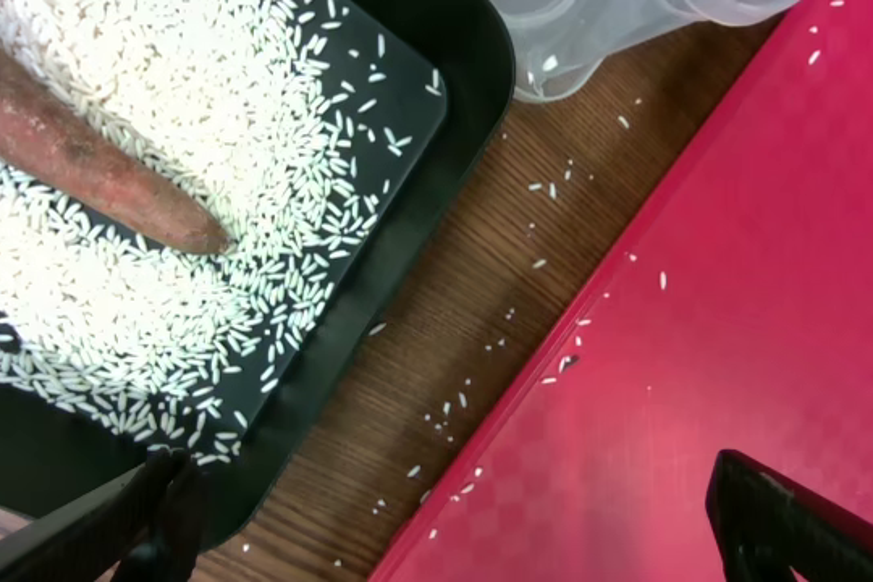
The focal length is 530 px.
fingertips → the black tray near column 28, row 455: 14cm
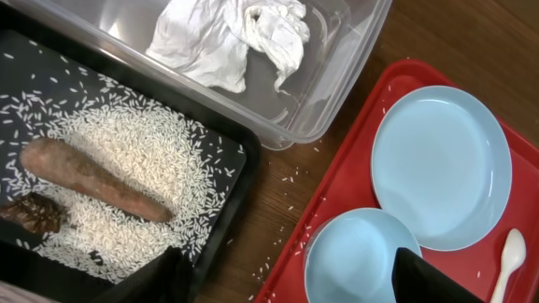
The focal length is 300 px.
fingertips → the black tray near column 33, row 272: 26cm
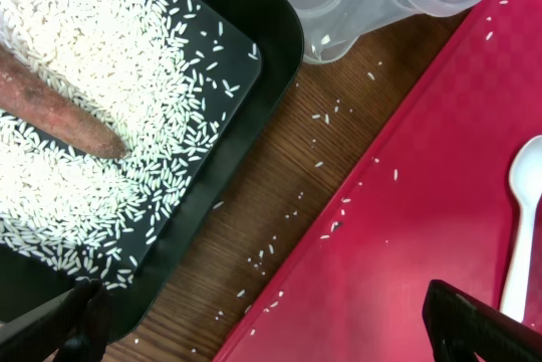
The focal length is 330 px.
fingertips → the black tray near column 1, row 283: 14cm
